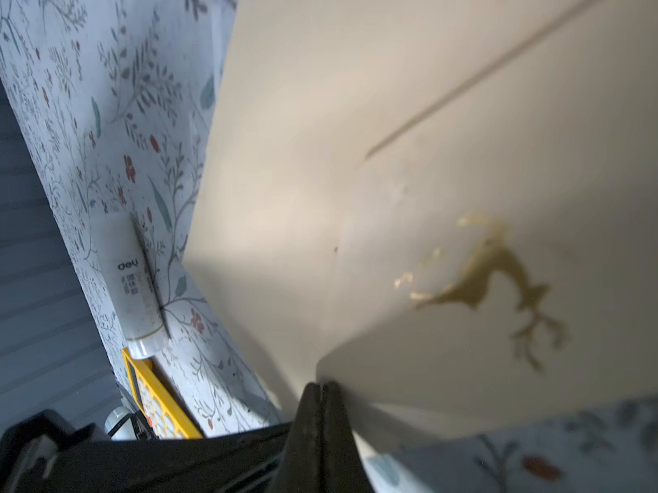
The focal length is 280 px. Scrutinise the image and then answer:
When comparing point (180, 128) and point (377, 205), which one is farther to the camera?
point (180, 128)

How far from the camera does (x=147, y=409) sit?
0.271m

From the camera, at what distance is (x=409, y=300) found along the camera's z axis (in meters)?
0.066

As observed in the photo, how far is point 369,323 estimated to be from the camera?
76 millimetres

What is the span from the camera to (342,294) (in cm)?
7.9

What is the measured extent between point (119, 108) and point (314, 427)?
0.580 ft

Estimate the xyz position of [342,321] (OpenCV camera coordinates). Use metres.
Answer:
(0.004, 0.021, 0.082)

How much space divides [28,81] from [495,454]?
479 millimetres

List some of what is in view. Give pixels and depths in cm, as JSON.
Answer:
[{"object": "white glue-stick tube", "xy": [134, 290], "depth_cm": 18.6}]

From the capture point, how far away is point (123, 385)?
48.2cm

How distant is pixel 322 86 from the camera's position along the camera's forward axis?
6.0cm

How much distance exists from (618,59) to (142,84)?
0.517ft

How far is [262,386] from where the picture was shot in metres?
0.131

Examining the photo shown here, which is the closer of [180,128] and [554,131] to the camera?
[554,131]

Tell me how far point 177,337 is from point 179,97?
0.159 m

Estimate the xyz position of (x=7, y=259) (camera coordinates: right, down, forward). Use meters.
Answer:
(-0.565, 0.021, 0.473)

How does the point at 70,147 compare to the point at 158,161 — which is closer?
the point at 158,161

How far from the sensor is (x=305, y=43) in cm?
5.9
